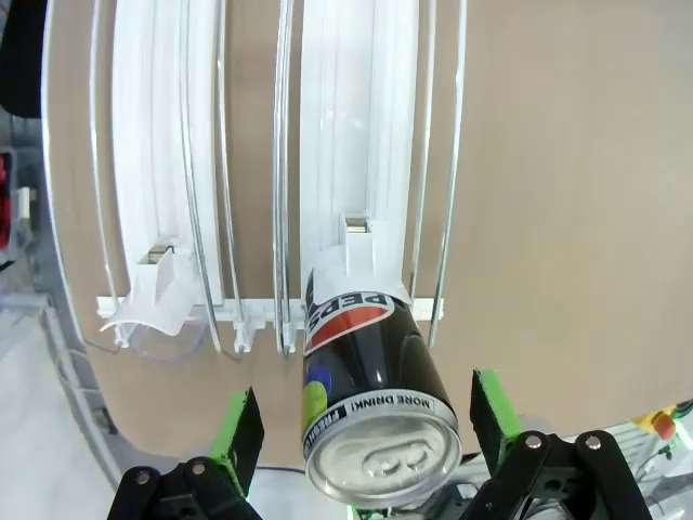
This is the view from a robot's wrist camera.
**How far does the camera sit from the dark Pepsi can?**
Somewhere near 12.7 cm.

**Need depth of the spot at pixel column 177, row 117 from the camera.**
Approximately 19.9 cm.

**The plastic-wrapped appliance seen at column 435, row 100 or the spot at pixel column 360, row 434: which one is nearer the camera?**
I don't see a plastic-wrapped appliance.

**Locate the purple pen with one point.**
I'd need a view that shows the purple pen, and this one doesn't.

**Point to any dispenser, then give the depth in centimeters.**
column 357, row 164, 22.1 cm

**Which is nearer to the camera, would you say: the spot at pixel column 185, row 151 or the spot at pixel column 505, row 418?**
The spot at pixel column 505, row 418 is the nearer one.

